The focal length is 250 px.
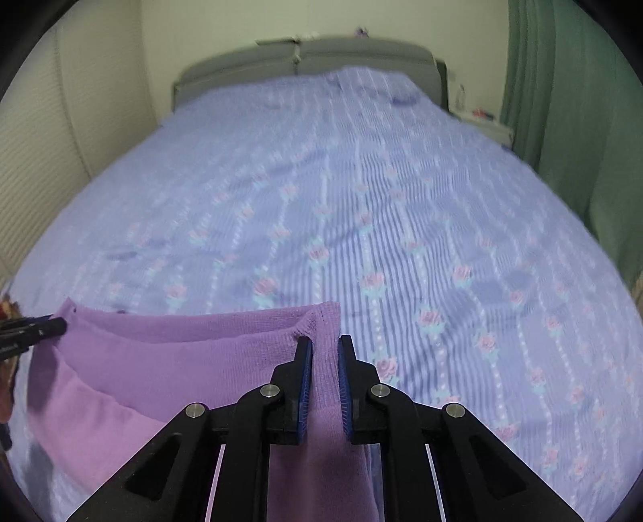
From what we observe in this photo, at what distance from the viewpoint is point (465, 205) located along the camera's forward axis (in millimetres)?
309

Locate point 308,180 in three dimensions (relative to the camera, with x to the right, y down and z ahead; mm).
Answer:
(-23, -144, 353)

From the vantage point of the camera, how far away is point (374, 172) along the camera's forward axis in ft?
1.188

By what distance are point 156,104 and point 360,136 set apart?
2165mm

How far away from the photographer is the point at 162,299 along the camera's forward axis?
227 mm

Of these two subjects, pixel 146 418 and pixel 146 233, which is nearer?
pixel 146 418

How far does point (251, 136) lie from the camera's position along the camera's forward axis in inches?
21.20

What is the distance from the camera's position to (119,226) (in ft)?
1.089

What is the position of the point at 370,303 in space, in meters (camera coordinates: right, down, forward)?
(0.042, 0.024, 0.219)

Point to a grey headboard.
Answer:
(305, 52)

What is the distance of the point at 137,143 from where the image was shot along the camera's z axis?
1393mm

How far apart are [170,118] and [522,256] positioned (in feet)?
5.217

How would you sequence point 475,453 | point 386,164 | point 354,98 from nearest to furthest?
point 475,453
point 386,164
point 354,98

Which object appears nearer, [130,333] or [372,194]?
[130,333]

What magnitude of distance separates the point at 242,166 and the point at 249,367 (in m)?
0.365

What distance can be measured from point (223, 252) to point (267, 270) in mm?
63

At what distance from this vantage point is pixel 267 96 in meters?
0.909

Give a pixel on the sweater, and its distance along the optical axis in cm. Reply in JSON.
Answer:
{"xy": [193, 361], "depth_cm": 17.3}

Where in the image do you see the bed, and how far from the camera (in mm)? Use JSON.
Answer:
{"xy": [382, 192], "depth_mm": 324}

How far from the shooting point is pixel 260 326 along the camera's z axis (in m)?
0.185
